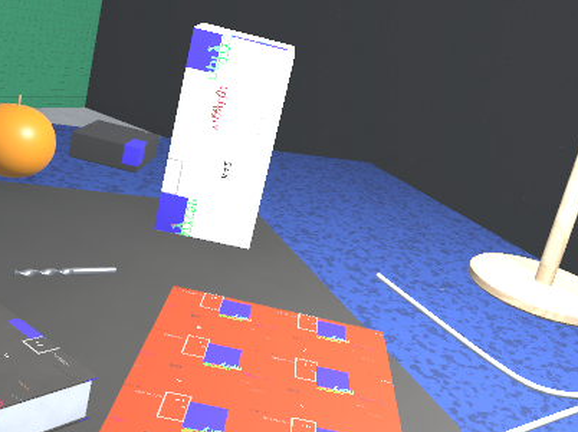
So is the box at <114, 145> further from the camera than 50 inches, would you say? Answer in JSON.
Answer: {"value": false}
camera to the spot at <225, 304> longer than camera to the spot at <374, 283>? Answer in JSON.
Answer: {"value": false}
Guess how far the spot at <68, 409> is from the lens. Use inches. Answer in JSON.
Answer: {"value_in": 15.2}
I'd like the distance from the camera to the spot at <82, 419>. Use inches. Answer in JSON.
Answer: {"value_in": 15.5}
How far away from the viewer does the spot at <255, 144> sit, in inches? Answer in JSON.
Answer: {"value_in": 26.1}
